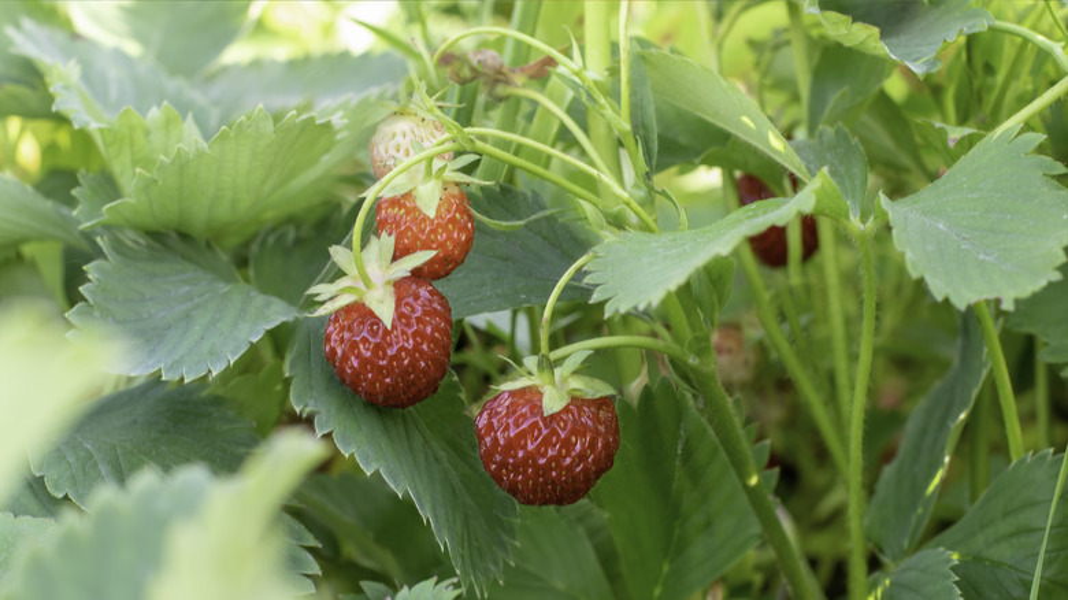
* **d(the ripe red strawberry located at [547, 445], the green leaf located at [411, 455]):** 1.3 in
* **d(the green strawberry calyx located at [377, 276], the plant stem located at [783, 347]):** 4.2 in
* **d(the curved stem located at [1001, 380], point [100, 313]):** 7.8 in
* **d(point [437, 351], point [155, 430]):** 3.0 in
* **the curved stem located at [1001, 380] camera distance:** 13.0 in
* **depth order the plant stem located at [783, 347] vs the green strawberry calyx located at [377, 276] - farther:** The plant stem
